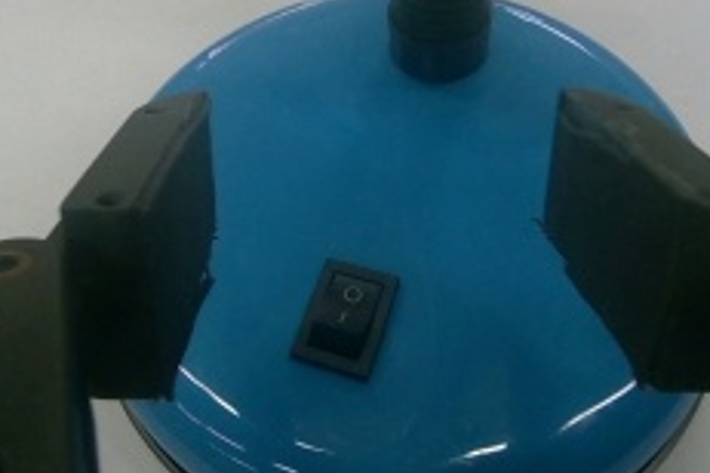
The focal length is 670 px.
**Question:** Any idea how wide the black rocker switch @ (x=342, y=330) is? Report lengths in metres.
**Answer:** 0.014 metres

